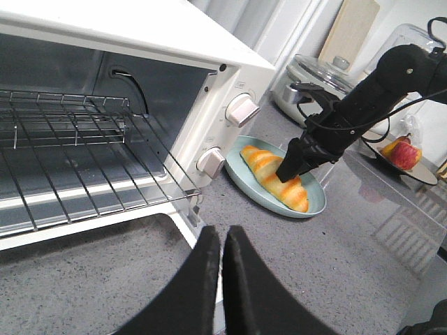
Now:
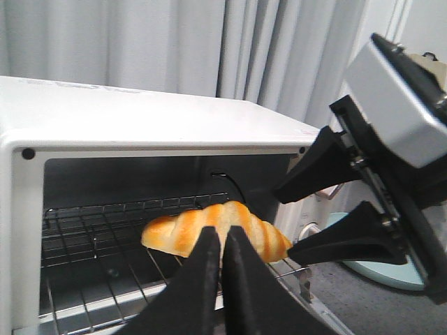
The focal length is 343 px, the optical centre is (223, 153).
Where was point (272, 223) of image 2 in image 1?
[174, 141]
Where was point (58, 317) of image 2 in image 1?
out of view
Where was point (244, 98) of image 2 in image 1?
out of view
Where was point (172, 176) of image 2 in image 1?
[61, 65]
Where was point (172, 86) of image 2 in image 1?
out of view
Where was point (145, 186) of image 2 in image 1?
[23, 70]
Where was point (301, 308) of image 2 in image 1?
on the gripper
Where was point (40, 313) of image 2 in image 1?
out of view
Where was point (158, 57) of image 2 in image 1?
out of view
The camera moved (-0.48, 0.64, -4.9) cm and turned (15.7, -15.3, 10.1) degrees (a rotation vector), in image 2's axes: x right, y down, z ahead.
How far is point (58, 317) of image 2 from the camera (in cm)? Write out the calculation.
Match in image 1: out of view, so can't triangulate
Depth ≈ 29.4 cm
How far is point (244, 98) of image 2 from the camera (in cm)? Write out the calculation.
Match in image 1: out of view, so can't triangulate
Depth ≈ 76.1 cm
